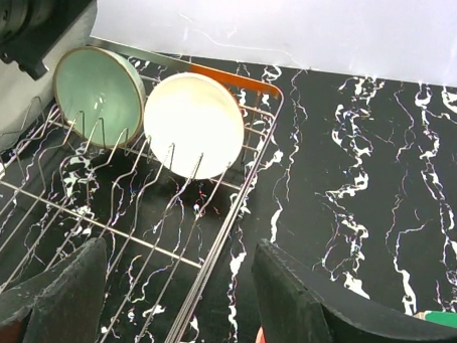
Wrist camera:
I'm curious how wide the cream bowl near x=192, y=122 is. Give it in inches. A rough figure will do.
Around 5 inches.
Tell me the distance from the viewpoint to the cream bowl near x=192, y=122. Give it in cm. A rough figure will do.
Around 45 centimetres.
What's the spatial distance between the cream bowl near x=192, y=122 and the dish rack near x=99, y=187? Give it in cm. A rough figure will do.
Around 15 centimetres.
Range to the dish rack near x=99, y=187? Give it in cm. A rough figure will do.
Around 49 centimetres.
